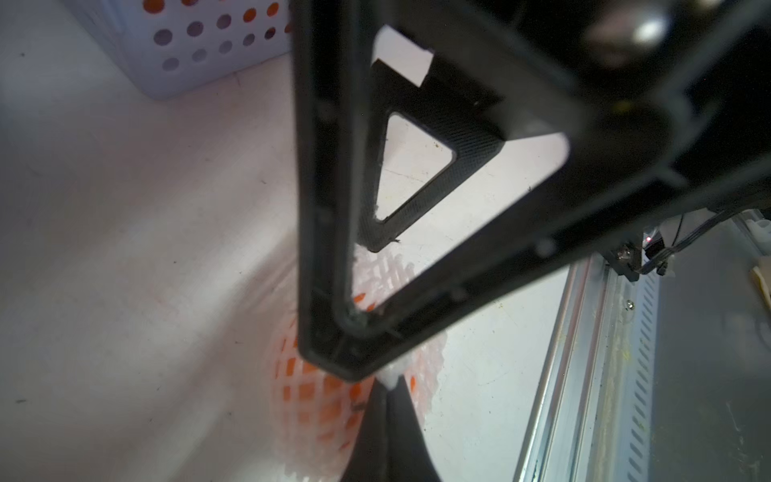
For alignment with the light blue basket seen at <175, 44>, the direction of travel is left.
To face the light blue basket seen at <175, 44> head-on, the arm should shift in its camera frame up.
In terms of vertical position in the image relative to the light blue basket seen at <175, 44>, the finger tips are further down.
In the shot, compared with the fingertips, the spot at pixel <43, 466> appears lower.
